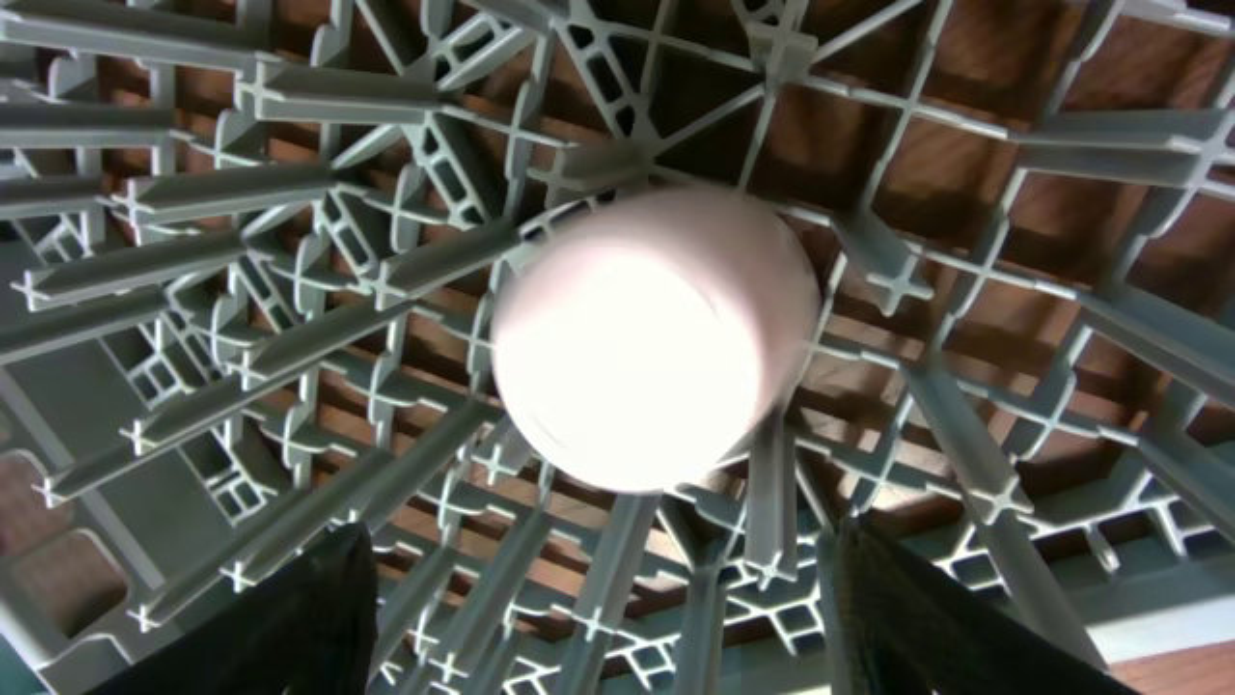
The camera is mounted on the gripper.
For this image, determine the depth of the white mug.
About 4.9 inches.

